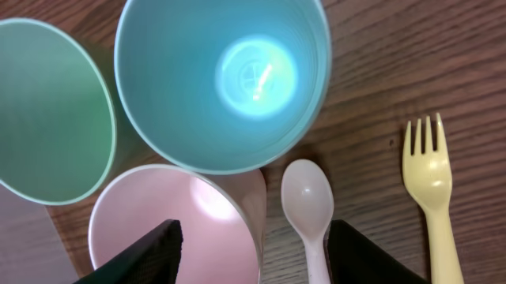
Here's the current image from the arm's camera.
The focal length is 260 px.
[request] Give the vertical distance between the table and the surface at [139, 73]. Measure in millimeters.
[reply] about 73 millimeters
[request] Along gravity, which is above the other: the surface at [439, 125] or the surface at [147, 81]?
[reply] the surface at [147, 81]
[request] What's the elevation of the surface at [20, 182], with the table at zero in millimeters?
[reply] about 81 millimeters
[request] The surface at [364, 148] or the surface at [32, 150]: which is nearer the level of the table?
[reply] the surface at [364, 148]
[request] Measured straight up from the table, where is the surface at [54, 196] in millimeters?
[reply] about 81 millimeters
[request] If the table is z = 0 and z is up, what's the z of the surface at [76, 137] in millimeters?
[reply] about 46 millimeters
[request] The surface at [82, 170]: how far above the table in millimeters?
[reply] about 61 millimeters
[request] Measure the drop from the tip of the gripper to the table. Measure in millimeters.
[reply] about 82 millimeters
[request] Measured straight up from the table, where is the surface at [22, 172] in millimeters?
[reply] about 77 millimeters
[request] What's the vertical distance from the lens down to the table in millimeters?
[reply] about 168 millimeters
